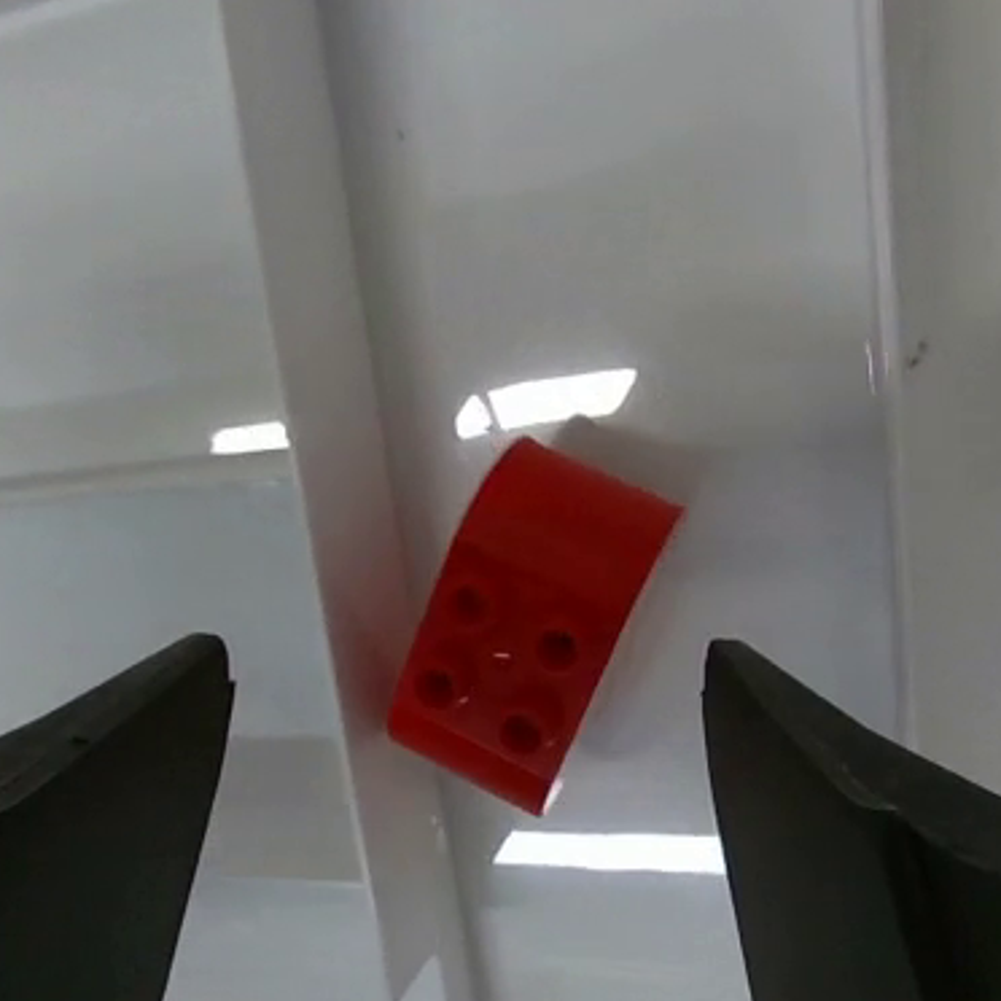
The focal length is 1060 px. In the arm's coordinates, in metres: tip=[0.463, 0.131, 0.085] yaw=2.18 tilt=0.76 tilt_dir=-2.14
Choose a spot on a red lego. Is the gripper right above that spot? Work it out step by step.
Red lego: pixel (561, 542)
Where the gripper would land: (520, 619)
Gap right in the picture ~ 0.006 m
Gap up in the picture ~ 0.013 m
Picture right, in the arm's axes = (cos(yaw), sin(yaw)) = (cos(2.18), sin(2.18)) = (-0.572, 0.820)
Picture up, in the arm's axes = (-sin(yaw), cos(yaw)) = (-0.820, -0.572)
Move = gap right * picture right + gap up * picture up = 0.006 * (-0.572, 0.820) + 0.013 * (-0.820, -0.572) = (-0.014, -0.003) m
Goal = tip + move = (0.463, 0.131) + (-0.014, -0.003) = (0.449, 0.128) m
Distance to move = sqrt((-0.014)**2 + (-0.003)**2) = 0.014 m
Lined up (within 0.02 m)? 0.014 < 0.02, so yes
